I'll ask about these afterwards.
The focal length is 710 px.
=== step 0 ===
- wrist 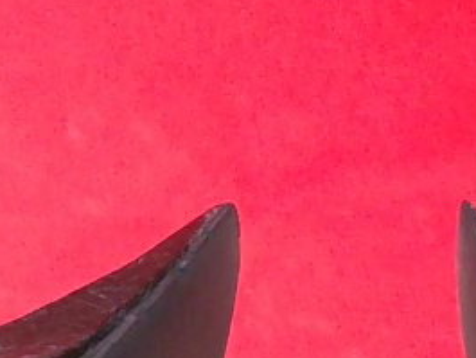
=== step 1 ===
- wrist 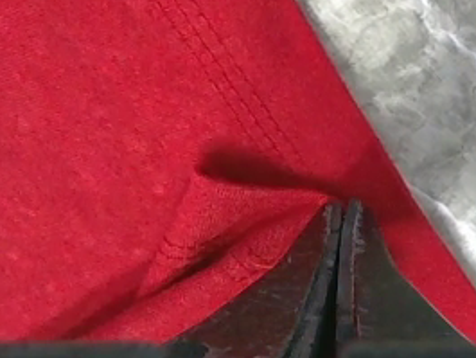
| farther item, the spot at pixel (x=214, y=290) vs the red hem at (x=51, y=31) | The spot at pixel (x=214, y=290) |
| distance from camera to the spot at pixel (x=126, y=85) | 155 mm |
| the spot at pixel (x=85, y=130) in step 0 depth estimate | 246 mm |
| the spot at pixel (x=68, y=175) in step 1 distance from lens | 171 mm |
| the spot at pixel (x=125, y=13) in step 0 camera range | 220 mm |
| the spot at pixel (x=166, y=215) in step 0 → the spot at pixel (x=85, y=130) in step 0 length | 38 mm |
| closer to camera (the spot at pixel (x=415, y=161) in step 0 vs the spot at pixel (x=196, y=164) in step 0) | The spot at pixel (x=415, y=161) in step 0 |
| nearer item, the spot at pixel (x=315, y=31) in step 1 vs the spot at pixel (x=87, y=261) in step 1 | The spot at pixel (x=315, y=31) in step 1 |
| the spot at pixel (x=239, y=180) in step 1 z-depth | 160 mm |
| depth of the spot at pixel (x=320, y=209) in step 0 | 220 mm |
